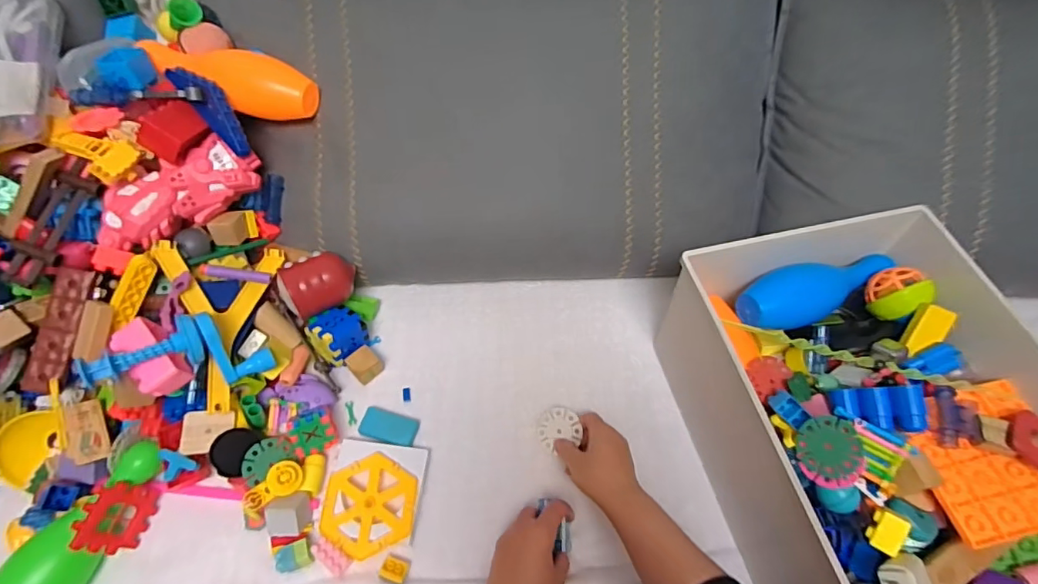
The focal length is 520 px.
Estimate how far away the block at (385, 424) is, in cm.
58.0
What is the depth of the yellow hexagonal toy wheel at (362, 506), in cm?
52.9
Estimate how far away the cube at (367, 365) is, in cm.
60.6
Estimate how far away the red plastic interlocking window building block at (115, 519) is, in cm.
50.4
